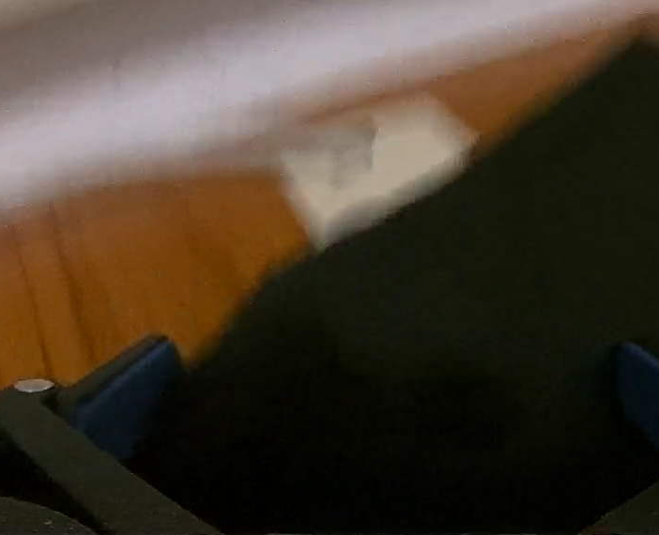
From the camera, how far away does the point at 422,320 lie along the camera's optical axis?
0.503 feet

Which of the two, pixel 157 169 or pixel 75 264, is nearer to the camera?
pixel 75 264

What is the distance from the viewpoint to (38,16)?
217 millimetres

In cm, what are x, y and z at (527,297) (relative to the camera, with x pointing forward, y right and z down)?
(15.6, 4.5, 0.7)

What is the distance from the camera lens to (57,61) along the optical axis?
23.0 cm

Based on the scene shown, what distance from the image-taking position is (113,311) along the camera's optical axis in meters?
0.209

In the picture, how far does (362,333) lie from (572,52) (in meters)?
0.230

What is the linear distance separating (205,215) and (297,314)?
94mm

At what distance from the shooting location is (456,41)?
31.2cm

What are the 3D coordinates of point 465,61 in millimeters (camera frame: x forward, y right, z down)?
(311, 62, -95)

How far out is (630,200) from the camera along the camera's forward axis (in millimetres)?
173

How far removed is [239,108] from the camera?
27.7 cm

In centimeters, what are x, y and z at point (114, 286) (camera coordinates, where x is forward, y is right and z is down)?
(21.6, -6.8, 0.7)

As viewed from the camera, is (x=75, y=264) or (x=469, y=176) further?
(x=75, y=264)

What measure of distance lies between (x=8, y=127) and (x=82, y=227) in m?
0.046

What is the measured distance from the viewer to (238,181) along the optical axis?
9.86 inches

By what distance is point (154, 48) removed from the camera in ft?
0.807

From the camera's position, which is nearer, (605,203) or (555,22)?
(605,203)

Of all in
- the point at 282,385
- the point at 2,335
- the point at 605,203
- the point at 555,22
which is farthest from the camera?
the point at 555,22

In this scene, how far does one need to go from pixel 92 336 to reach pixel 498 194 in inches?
4.86

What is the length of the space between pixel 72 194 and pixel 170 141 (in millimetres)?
45

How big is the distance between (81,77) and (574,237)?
0.178 m

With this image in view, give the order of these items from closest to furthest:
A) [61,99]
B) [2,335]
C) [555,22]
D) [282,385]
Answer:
[282,385], [2,335], [61,99], [555,22]
